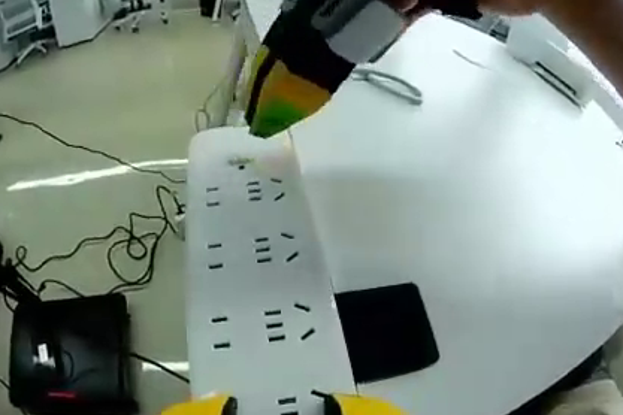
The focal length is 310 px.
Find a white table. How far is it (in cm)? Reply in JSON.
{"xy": [496, 218], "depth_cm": 21.8}
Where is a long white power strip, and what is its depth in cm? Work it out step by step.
Position in the image: (265, 293)
Edge pixels: (187, 321), (332, 290)
Size in pixels = √((332 − 187)² + (321 − 290)²) = 148 px
Real size ≈ 7.2 cm
Depth = focal length × real size ÷ size in pixels = 310 × 7.2 ÷ 148 = 15.1 cm
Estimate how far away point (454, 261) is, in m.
0.19
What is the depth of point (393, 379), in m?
0.14
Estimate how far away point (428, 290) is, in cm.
17.4
